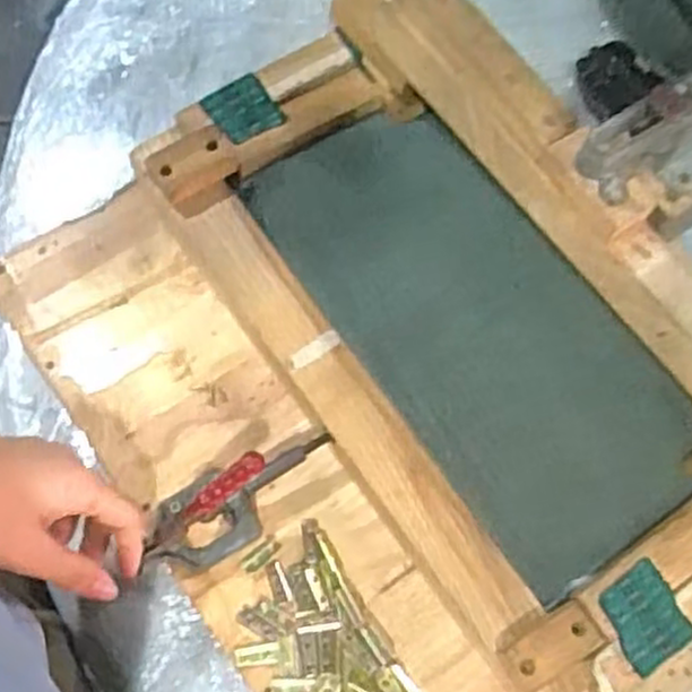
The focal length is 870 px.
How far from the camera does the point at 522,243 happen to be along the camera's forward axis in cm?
60.1

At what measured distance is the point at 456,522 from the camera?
1.822ft

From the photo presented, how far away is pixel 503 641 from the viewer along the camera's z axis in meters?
0.53

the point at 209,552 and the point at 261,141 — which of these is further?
the point at 261,141

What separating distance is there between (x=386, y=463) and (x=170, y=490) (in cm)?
15.3

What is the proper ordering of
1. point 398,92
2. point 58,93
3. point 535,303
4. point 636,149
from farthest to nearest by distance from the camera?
1. point 58,93
2. point 398,92
3. point 535,303
4. point 636,149

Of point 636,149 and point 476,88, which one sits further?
point 476,88

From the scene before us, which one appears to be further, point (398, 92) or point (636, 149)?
point (398, 92)

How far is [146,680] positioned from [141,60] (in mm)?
495

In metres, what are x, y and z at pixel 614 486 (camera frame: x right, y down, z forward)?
(0.173, 0.091, 0.549)

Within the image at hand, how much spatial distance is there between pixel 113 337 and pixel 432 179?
25.4 cm

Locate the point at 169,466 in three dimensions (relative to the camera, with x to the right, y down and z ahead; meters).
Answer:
(-0.123, 0.084, 0.600)

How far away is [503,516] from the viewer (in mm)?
553

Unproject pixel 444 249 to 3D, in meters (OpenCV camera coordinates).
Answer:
(0.068, -0.065, 0.606)

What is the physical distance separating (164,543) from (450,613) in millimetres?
191

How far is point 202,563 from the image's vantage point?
0.58 meters

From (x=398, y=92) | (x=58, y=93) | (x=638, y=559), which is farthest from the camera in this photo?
(x=58, y=93)

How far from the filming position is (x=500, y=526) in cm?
55.2

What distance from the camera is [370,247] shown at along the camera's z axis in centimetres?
61.2

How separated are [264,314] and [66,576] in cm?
21.8

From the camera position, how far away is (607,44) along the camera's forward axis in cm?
73.3

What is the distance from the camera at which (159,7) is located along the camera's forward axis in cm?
76.4

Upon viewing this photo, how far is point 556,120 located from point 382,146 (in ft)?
0.44
